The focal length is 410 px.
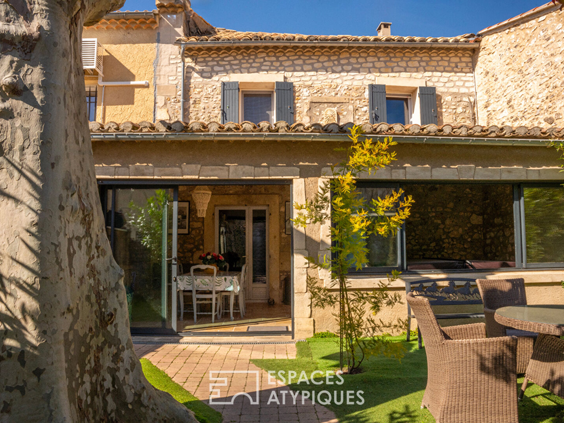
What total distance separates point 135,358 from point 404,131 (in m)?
4.16

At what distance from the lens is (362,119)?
26.8 ft

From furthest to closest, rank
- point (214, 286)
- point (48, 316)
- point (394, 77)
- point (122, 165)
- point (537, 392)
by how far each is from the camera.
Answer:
point (394, 77), point (214, 286), point (122, 165), point (537, 392), point (48, 316)

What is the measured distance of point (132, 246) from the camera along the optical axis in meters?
5.93

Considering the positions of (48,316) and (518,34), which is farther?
(518,34)

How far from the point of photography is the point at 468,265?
6709 mm

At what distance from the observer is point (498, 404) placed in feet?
8.22

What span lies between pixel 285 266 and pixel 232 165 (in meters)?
4.12

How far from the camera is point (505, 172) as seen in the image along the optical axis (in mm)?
5793

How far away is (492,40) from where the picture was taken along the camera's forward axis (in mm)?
8299

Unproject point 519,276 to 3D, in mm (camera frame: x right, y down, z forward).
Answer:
(3355, 919, 5798)

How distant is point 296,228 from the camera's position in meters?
5.54

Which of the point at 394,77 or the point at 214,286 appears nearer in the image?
the point at 214,286

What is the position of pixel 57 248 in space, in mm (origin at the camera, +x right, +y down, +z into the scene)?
(-972, 159, 1810)

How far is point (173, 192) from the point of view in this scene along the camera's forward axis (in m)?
5.83

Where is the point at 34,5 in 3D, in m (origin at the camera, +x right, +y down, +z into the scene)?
(-1.10, -0.92, 1.86)

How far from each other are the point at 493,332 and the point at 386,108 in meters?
5.56

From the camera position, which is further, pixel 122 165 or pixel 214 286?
pixel 214 286

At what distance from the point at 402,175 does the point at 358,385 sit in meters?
3.02

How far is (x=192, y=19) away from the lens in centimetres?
916

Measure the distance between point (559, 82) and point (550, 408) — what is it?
6.21m

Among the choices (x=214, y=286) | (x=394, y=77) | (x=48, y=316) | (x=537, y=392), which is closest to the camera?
(x=48, y=316)

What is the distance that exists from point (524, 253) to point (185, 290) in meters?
5.61
